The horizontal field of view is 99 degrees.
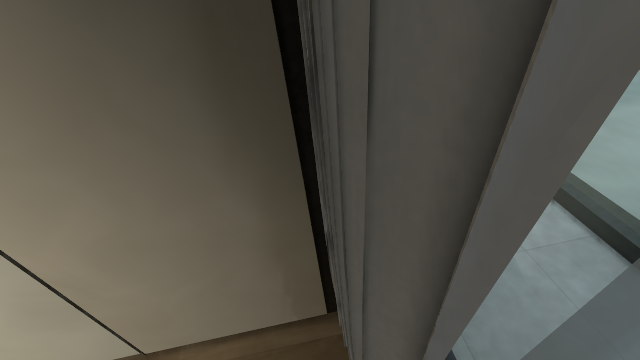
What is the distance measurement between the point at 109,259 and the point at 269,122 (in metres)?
0.723

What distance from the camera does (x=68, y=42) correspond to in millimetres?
529

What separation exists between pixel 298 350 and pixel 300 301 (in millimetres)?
255

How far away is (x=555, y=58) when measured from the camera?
2.62 inches

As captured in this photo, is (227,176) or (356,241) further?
(227,176)

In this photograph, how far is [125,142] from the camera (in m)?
0.670

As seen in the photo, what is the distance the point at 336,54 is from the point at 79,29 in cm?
55.2

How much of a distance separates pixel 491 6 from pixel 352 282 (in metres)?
0.490

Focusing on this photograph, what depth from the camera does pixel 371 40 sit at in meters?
0.161

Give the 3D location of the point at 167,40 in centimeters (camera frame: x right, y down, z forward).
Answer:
(-30.5, -27.9, 55.4)

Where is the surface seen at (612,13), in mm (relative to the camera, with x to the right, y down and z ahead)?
(61, -35, 58)

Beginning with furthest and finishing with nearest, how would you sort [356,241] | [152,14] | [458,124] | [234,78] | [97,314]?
[97,314]
[234,78]
[152,14]
[356,241]
[458,124]

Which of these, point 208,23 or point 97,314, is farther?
point 97,314

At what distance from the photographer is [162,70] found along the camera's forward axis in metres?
0.586

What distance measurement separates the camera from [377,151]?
0.207 m

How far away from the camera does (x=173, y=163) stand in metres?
0.727

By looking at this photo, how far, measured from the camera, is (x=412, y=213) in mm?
222

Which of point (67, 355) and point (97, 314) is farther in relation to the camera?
point (67, 355)

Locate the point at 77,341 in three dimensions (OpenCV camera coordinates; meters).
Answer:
(-1.031, 0.687, 1.176)

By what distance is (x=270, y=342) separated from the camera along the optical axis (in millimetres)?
1363

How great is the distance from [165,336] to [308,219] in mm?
949

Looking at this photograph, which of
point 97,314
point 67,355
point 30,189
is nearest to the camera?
point 30,189

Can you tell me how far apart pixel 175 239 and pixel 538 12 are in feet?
3.283
